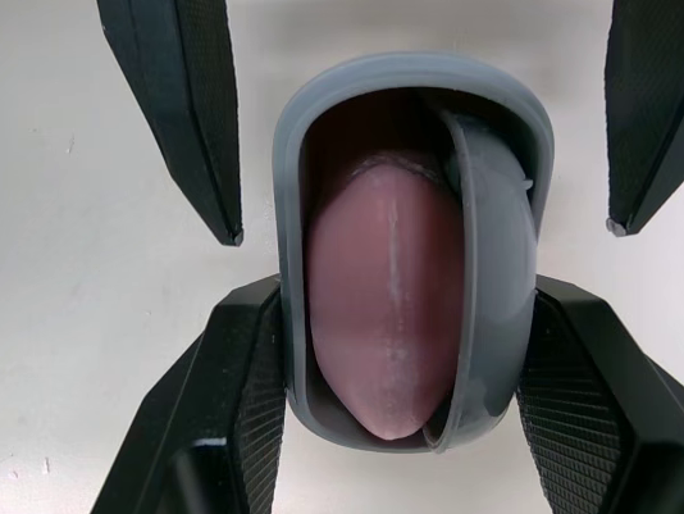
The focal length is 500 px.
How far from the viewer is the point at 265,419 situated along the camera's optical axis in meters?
0.069

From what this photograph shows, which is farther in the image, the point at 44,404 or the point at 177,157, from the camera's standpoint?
the point at 44,404

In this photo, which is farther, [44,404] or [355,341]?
[44,404]

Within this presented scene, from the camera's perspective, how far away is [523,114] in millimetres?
70

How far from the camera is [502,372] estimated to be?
0.071 metres

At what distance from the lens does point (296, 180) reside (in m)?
0.073

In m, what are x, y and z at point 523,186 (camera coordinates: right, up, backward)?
(0.026, 0.010, -0.070)

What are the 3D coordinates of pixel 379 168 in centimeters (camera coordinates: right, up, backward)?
(0.5, 1.3, -7.1)

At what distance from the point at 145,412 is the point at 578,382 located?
0.056 meters

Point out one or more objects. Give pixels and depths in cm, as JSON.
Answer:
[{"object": "soap", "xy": [383, 304], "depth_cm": 6.8}]

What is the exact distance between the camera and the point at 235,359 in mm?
66

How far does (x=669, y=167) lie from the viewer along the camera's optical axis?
0.076m

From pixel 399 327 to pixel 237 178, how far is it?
3.1 centimetres

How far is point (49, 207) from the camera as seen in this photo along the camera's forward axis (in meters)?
0.129

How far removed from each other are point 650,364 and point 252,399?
0.170 feet

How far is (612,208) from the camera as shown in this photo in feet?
0.231

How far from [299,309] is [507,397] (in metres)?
0.034
